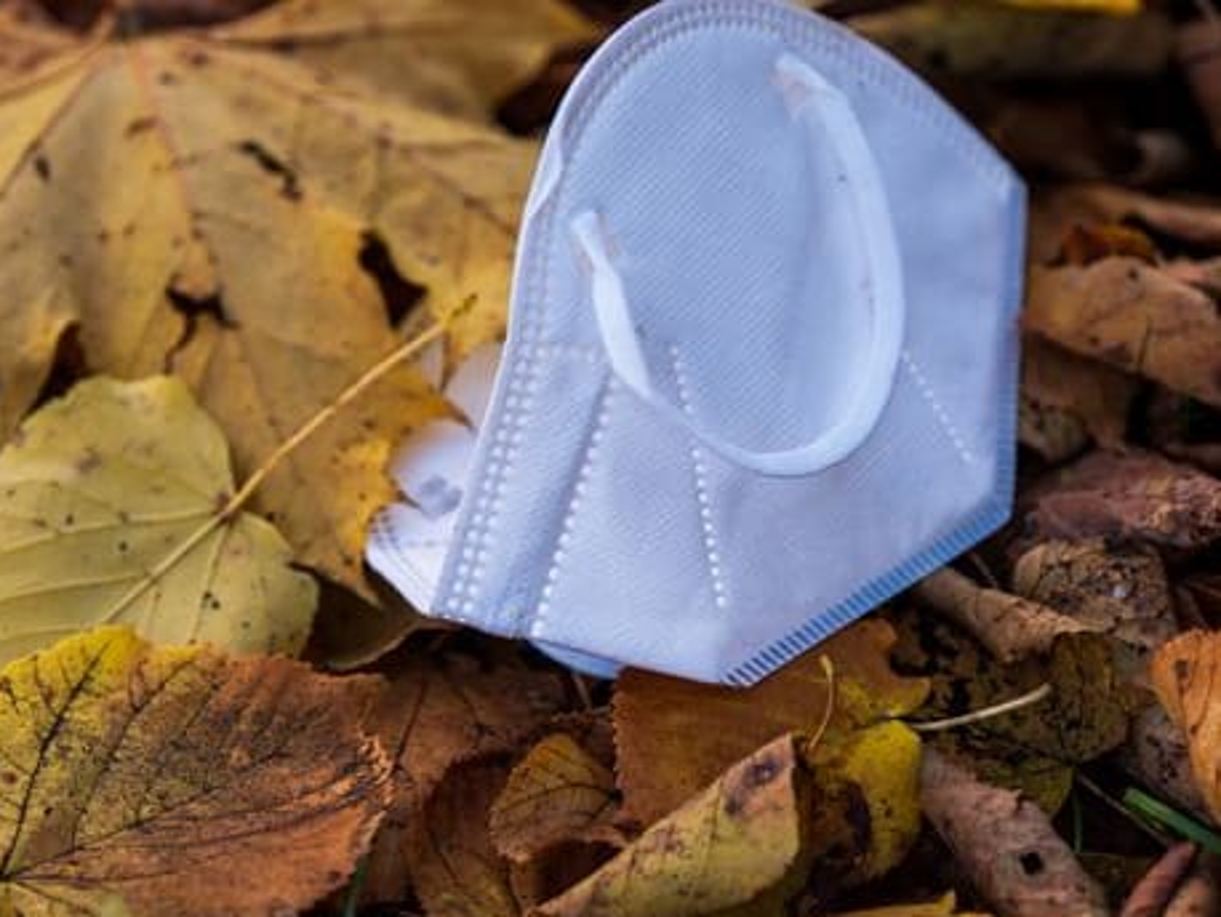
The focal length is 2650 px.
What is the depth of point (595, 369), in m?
0.503
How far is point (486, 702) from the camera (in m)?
0.529
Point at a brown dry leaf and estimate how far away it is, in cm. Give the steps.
Position in the image: (747, 718)
Edges: (617, 761), (923, 681)
Size in the image = sqrt((923 - 617)^2 + (761 - 681)^2) = 316 px
True size ≈ 6.0 cm
Distance = focal length * true size / size in the image = 2650 * 6.0 / 316 = 50.3 cm
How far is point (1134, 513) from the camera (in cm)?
53.6
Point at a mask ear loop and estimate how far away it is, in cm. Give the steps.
Position in the image: (875, 289)
Edges: (710, 449), (854, 113)
Size in the image = sqrt((854 - 710)^2 + (449 - 113)^2) = 366 px
True size ≈ 7.3 cm
Distance = focal length * true size / size in the image = 2650 * 7.3 / 366 = 52.9 cm
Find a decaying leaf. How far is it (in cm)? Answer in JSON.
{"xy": [105, 539], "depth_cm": 53.8}
